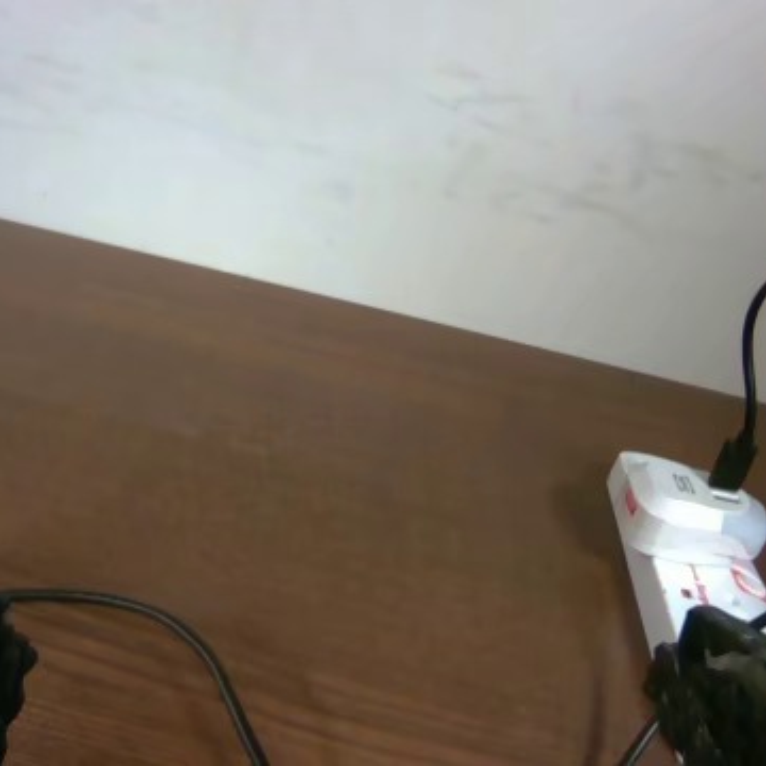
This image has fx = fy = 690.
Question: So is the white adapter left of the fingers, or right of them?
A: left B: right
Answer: B

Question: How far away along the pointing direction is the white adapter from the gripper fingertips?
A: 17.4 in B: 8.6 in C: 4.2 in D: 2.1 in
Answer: B

